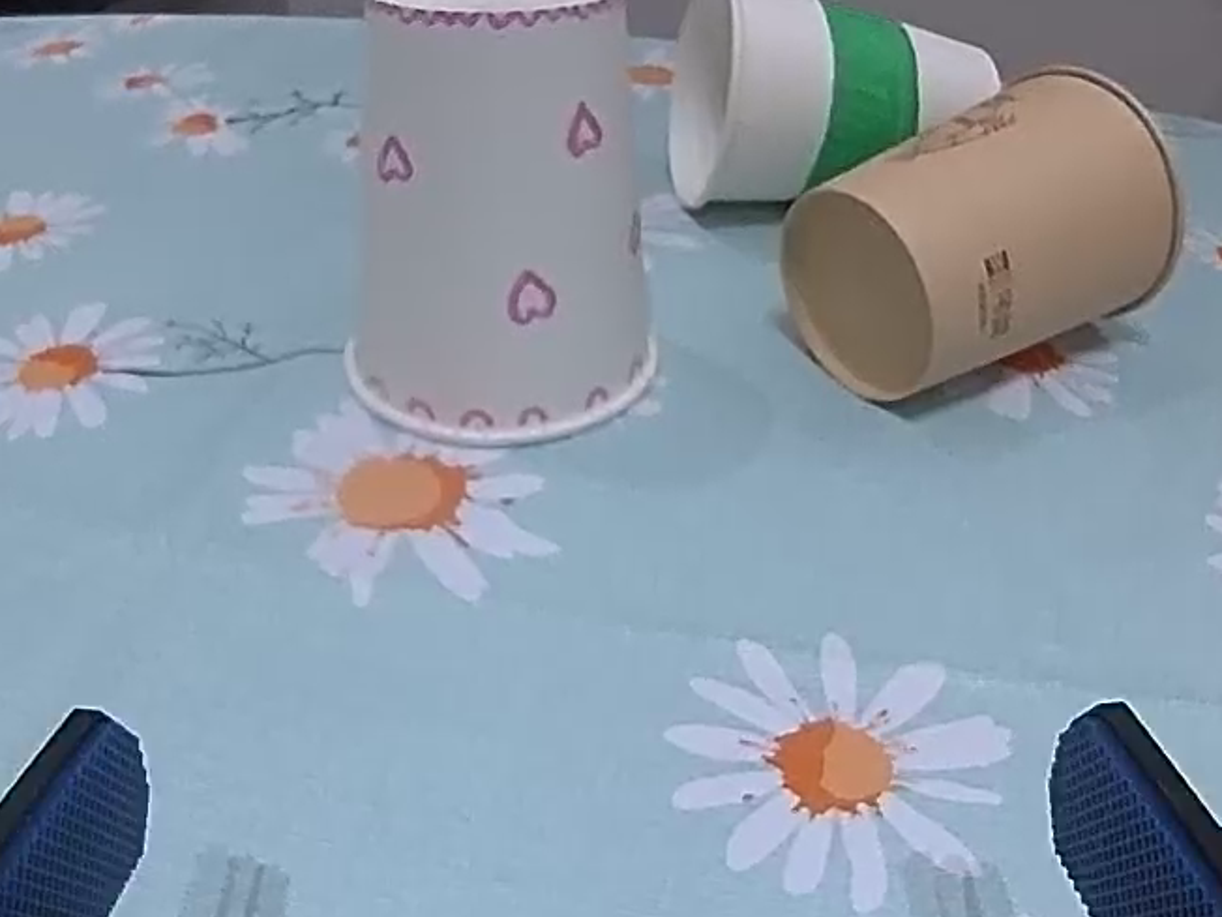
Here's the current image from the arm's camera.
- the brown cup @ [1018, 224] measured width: 0.05 metres.
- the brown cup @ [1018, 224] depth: 0.24 metres.
